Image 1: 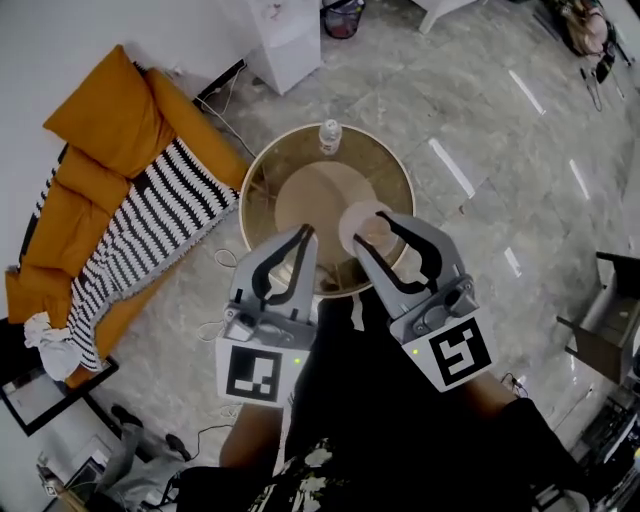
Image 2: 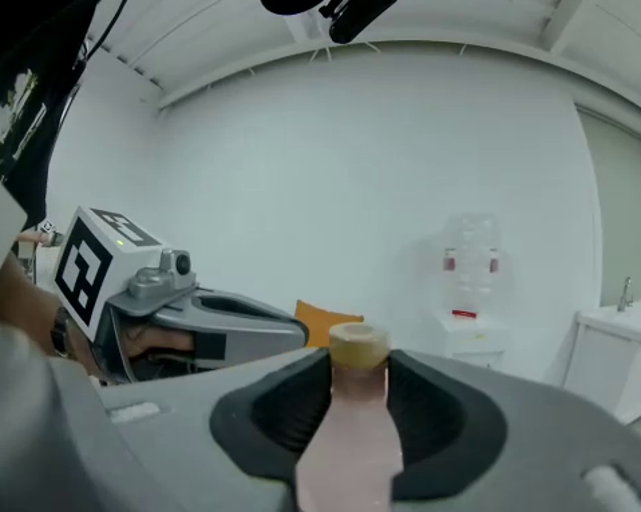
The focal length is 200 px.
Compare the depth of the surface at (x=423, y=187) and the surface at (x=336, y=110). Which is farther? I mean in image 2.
the surface at (x=336, y=110)
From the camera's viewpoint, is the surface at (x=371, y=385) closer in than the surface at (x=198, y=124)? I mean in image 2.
yes
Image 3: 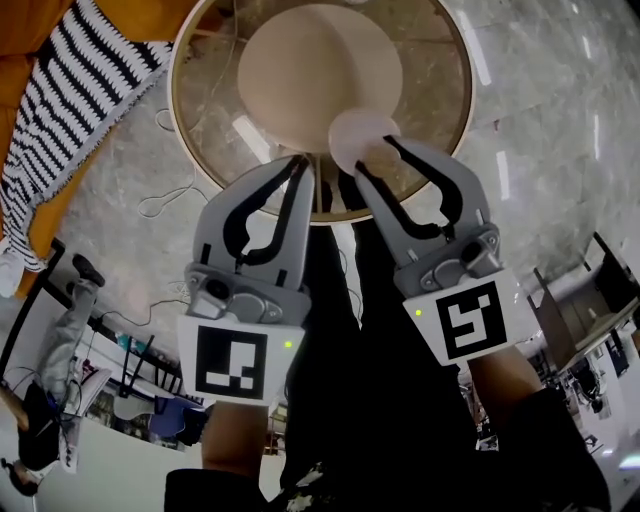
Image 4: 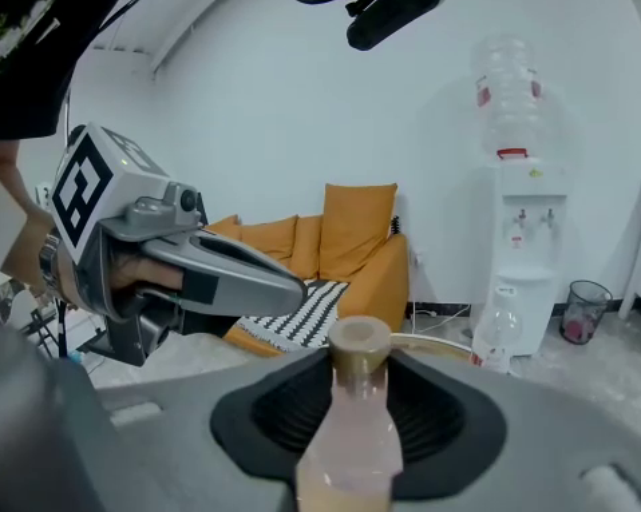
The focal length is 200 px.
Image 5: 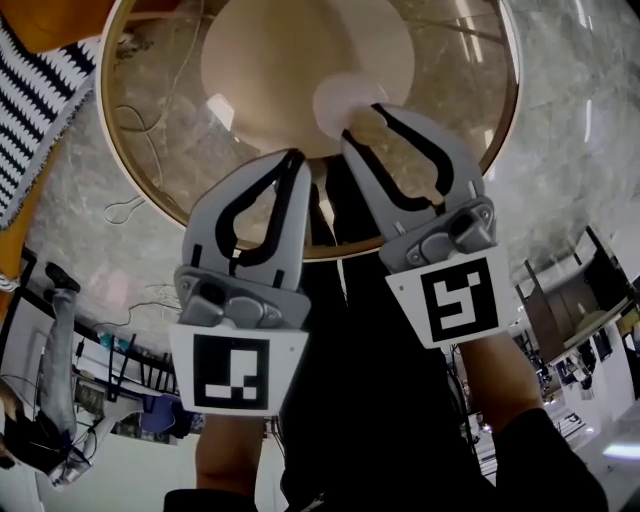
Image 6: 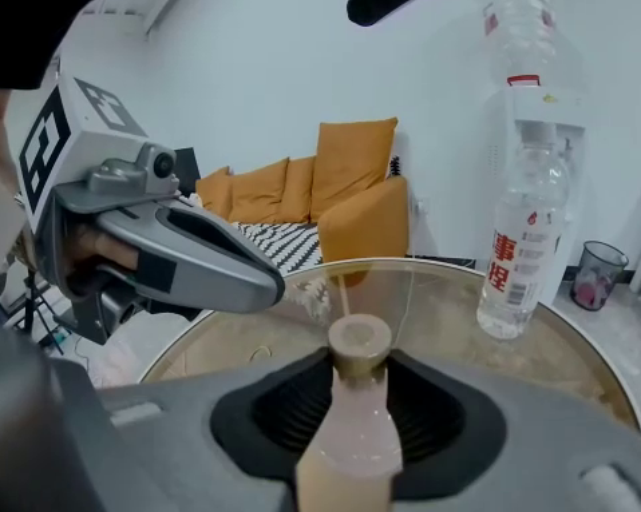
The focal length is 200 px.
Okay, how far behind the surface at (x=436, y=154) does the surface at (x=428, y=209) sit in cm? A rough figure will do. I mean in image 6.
roughly 14 centimetres
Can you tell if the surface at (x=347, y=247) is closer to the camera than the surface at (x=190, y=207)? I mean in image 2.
yes
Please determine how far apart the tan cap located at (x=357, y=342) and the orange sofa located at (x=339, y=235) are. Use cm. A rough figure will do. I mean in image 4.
roughly 92 centimetres
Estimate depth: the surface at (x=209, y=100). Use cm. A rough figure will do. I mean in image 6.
roughly 131 centimetres
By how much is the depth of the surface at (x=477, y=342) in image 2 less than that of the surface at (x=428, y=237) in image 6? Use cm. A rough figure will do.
33 centimetres
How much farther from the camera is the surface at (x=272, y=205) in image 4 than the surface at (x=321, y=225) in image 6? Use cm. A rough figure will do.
99 centimetres
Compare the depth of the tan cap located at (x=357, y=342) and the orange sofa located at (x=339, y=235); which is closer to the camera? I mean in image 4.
the tan cap
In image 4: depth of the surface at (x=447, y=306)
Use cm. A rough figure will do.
roughly 103 centimetres
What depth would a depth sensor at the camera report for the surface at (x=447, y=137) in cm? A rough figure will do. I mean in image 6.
roughly 69 centimetres
